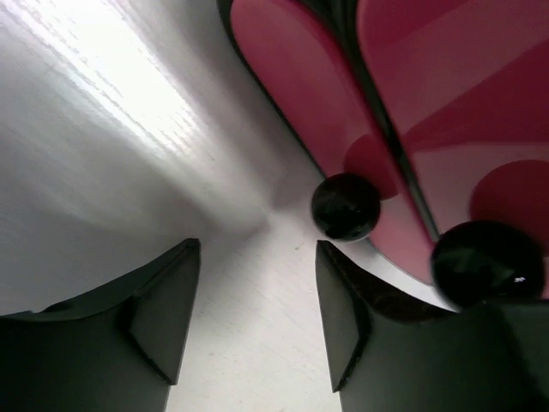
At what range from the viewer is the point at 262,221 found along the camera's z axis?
172 mm

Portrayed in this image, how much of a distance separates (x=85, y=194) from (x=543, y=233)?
0.487ft

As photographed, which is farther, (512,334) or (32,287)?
(32,287)

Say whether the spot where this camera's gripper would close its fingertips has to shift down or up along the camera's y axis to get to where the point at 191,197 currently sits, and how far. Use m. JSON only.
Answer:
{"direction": "up", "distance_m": 0.022}

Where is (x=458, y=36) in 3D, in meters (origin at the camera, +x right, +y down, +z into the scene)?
(0.038, -0.035, 0.067)

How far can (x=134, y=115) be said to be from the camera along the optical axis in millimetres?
123

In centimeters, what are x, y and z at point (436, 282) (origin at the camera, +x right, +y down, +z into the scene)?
(5.4, 2.4, 10.8)

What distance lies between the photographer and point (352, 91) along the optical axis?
0.102 meters

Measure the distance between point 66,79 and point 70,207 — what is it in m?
0.044

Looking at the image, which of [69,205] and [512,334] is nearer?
[512,334]

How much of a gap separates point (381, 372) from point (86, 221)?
0.369 ft

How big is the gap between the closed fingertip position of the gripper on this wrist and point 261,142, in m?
0.048

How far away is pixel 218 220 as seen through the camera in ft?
0.517

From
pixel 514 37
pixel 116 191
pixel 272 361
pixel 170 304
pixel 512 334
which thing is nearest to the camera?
pixel 512 334

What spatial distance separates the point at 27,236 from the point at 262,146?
0.326 feet

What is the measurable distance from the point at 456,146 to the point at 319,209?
6.3 cm

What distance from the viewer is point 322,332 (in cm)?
23.0

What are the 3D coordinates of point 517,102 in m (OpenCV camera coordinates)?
(0.053, -0.023, 0.070)

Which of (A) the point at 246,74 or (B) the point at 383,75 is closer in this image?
(B) the point at 383,75

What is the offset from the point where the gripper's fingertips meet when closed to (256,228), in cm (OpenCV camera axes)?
(-0.1, -0.7, 2.2)

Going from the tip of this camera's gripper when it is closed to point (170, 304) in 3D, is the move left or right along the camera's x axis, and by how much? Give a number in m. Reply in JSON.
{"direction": "left", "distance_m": 0.026}

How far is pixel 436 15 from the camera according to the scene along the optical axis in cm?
6.7

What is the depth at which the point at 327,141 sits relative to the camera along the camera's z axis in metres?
0.139

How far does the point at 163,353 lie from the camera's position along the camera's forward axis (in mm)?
101

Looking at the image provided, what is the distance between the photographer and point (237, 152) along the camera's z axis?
15.1 cm

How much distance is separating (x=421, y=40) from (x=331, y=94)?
0.040 meters

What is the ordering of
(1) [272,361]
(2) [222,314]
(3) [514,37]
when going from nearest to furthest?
(3) [514,37] < (2) [222,314] < (1) [272,361]
